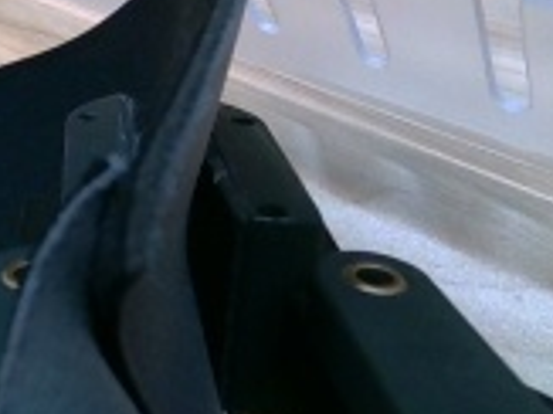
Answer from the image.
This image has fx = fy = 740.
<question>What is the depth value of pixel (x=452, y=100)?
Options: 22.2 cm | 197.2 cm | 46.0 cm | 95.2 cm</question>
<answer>22.2 cm</answer>
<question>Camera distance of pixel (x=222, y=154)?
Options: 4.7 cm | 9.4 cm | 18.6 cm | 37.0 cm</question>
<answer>9.4 cm</answer>
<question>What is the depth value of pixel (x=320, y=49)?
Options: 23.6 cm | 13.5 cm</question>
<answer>23.6 cm</answer>
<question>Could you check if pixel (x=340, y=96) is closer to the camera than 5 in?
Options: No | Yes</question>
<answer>No</answer>
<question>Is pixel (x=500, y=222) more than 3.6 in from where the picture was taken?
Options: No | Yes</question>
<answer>Yes</answer>
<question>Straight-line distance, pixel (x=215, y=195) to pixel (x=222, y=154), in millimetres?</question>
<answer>8 mm</answer>
